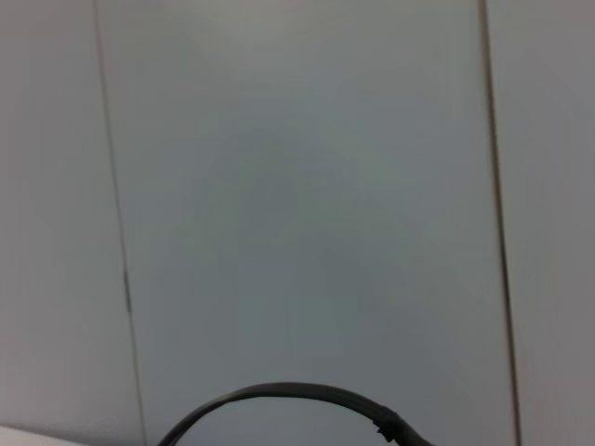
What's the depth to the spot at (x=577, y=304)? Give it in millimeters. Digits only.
376
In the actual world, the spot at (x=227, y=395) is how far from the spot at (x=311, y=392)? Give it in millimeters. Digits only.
98
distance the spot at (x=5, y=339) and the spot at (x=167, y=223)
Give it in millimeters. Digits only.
322
